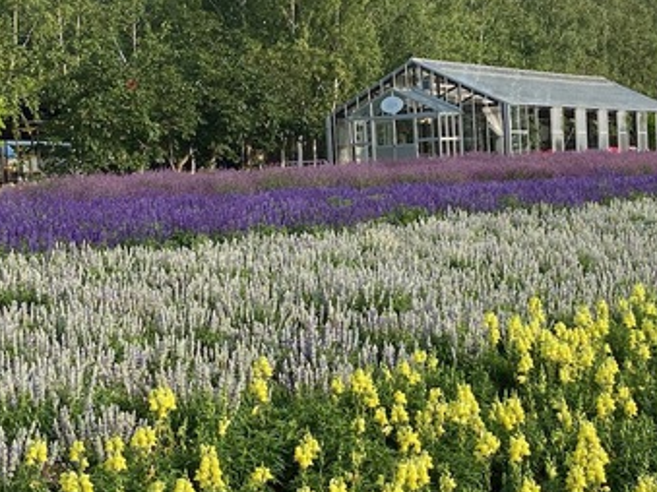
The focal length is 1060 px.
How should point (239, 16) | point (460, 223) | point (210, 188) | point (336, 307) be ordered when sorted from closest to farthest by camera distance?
point (336, 307)
point (460, 223)
point (210, 188)
point (239, 16)

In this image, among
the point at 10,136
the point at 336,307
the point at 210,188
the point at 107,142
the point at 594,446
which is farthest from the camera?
the point at 10,136

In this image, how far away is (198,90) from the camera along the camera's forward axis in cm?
3337

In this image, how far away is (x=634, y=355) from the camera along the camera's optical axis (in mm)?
5614

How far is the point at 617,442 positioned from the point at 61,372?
2.61 metres

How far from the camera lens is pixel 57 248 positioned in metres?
9.84

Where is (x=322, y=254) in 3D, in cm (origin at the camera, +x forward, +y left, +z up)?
(925, 3, -7)

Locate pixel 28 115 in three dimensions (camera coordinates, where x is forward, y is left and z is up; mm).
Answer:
(39203, 10494, 4698)

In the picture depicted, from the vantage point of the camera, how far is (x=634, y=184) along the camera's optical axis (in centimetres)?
1598

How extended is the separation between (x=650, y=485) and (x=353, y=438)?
4.22 feet

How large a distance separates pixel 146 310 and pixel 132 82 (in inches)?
1036

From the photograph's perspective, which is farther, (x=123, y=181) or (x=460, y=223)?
(x=123, y=181)

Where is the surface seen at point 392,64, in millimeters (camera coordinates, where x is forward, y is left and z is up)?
(46929, -2880, 8071)

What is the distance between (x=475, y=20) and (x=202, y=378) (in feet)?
171

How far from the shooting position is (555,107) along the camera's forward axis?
3914 centimetres

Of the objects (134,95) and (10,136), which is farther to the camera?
(10,136)

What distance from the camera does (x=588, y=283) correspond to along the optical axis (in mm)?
7258

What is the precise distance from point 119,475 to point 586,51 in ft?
192

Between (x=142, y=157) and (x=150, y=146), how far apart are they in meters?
0.68

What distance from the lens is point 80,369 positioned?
5.20 meters

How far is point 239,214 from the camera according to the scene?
12173 mm

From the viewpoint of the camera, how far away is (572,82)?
147 feet

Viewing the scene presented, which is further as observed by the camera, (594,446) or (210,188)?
(210,188)
